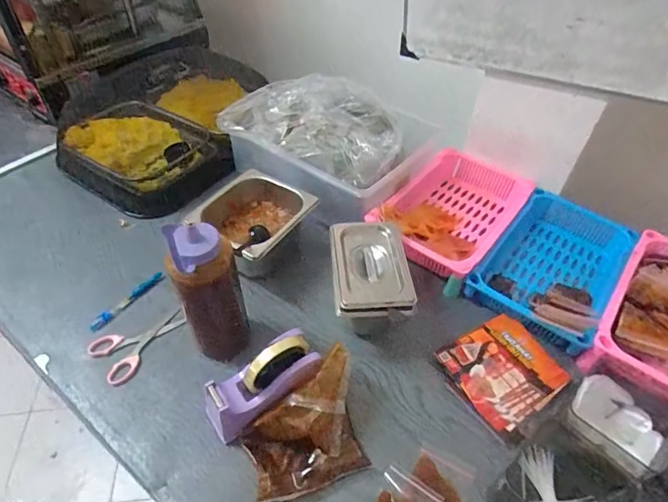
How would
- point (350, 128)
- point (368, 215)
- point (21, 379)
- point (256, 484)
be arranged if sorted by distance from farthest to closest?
point (21, 379)
point (350, 128)
point (368, 215)
point (256, 484)

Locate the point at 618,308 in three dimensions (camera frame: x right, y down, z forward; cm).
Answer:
(43.0, 8.7, 68.2)

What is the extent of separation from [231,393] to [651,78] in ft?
2.44

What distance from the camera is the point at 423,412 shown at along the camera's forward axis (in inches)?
24.70

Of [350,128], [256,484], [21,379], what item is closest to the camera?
[256,484]

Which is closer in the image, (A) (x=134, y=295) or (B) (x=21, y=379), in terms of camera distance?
(A) (x=134, y=295)

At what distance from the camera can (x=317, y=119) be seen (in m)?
0.85

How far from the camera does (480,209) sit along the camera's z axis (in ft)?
2.92

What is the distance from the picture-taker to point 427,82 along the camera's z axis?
2.857 ft

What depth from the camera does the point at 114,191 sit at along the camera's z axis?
35.97 inches

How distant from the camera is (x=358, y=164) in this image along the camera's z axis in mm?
813

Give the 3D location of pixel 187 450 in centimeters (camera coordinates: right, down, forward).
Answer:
(-19.1, 25.9, 58.0)

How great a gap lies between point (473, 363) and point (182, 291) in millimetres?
472

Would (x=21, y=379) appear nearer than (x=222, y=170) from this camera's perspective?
No

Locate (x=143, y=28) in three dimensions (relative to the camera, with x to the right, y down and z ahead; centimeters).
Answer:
(-53.5, -62.8, 126.0)

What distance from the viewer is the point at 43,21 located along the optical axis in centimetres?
98.5

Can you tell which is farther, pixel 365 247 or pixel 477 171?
pixel 477 171

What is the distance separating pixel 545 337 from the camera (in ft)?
2.31

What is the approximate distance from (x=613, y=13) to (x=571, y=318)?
0.44 m

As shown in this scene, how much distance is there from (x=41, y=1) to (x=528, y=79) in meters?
0.98

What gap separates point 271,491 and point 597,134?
74.5 cm

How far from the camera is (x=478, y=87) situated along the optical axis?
82.6 centimetres

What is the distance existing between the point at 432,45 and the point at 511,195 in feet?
1.07
